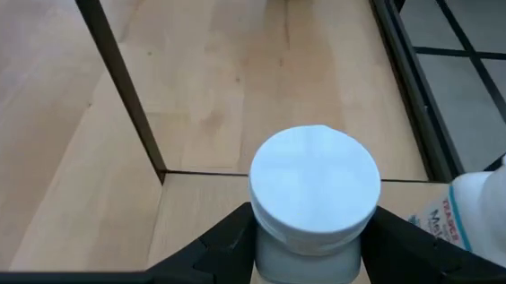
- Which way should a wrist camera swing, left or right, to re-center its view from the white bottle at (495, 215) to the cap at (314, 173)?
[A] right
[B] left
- B
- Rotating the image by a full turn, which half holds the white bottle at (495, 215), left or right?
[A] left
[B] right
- B
